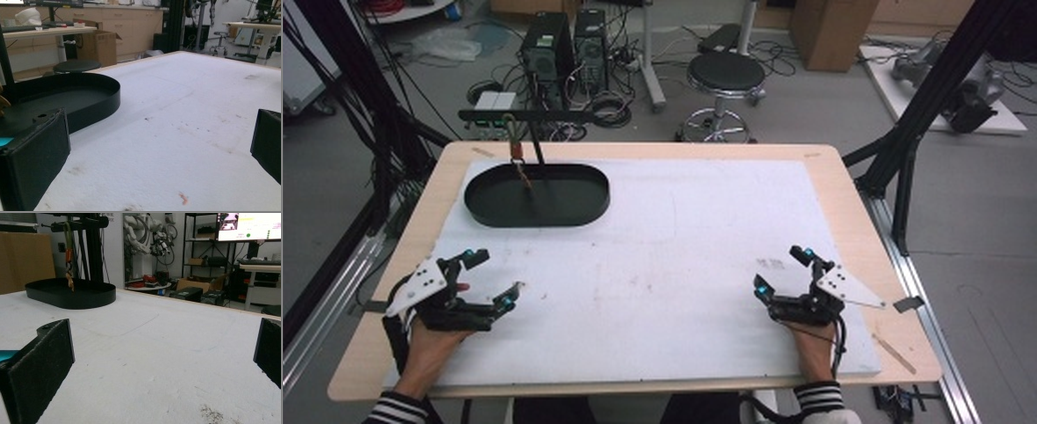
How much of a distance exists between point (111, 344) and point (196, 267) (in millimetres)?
3162

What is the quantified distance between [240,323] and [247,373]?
0.499 ft

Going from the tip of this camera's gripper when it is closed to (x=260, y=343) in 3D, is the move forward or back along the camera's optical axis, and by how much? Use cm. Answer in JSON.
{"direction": "back", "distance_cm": 2.3}

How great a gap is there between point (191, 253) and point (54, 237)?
209.9cm

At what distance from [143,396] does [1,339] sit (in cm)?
25.1

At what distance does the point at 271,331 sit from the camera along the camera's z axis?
0.08m

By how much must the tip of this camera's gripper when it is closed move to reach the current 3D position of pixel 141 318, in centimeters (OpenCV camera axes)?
(-0.8, -0.6, 25.2)

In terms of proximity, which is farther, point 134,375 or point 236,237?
point 236,237

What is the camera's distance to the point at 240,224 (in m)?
1.44

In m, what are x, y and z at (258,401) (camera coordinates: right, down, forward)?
(0.107, 0.075, 0.170)

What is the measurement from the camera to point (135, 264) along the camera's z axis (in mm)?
3087

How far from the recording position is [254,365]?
219mm

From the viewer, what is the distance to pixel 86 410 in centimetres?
16.6

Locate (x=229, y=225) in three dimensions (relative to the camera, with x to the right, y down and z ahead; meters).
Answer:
(0.698, -0.726, 1.475)

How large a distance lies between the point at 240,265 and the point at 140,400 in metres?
1.34

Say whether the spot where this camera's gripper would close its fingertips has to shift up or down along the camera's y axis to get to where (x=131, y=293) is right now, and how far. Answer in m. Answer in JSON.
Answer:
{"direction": "up", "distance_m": 0.079}

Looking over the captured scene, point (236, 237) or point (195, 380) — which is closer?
point (195, 380)

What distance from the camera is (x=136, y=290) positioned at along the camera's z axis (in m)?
2.98

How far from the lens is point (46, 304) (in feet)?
1.52

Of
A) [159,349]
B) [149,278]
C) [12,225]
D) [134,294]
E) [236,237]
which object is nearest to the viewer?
[159,349]

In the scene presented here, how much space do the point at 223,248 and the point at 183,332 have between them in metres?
3.02

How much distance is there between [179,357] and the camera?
240mm

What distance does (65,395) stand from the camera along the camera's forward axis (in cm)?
18.3

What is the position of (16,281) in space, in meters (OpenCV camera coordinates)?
(-1.046, -0.315, 1.610)

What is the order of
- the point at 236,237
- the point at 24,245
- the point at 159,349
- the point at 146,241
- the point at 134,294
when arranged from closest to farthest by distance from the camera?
the point at 159,349, the point at 134,294, the point at 236,237, the point at 24,245, the point at 146,241

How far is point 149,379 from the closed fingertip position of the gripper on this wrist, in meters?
0.11

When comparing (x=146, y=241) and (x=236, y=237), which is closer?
(x=236, y=237)
